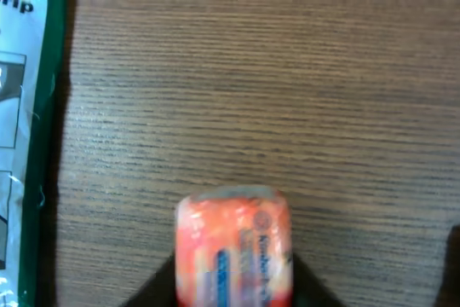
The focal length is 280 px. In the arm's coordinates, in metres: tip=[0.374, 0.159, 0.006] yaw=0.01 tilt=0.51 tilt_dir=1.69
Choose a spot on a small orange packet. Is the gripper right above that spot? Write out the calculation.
Small orange packet: pixel (233, 243)
Spot straight below the gripper: (234, 254)
Gap right in the image ≈ 0.002 m
Gap up in the image ≈ 0.012 m
Image right, in the arm's axes = (cos(yaw), sin(yaw)) = (cos(0.01), sin(0.01)) = (1.000, 0.010)
Image up, in the arm's axes = (-sin(yaw), cos(yaw)) = (-0.010, 1.000)
Move = gap right · image right + gap up · image up = 0.002 · (1.000, 0.010) + 0.012 · (-0.010, 1.000) = (0.002, 0.012) m
Goal = tip + move = (0.374, 0.159) + (0.002, 0.012) = (0.376, 0.171) m
Distance to move = √(0.002² + 0.012²) = 0.012 m
Lined up (within 0.02 m)? 0.012 < 0.02, so yes
